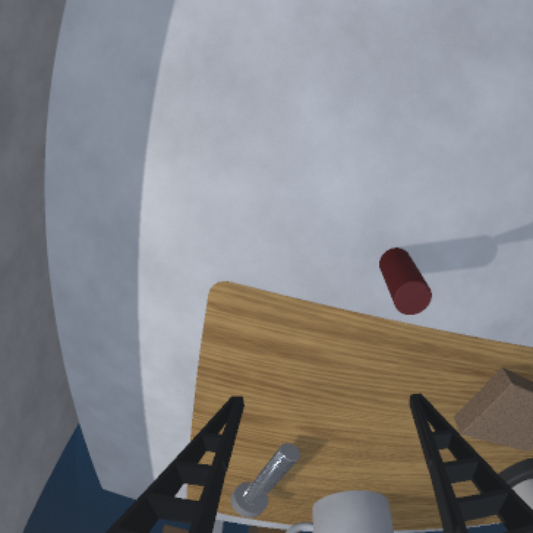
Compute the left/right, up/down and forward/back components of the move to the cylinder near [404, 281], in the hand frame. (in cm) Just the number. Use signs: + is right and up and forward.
4.2, 2.0, 7.2

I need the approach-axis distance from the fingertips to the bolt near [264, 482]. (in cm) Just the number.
10.9

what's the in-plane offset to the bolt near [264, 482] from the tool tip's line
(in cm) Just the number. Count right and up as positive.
-5.6, -20.1

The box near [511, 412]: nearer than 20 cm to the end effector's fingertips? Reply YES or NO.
NO

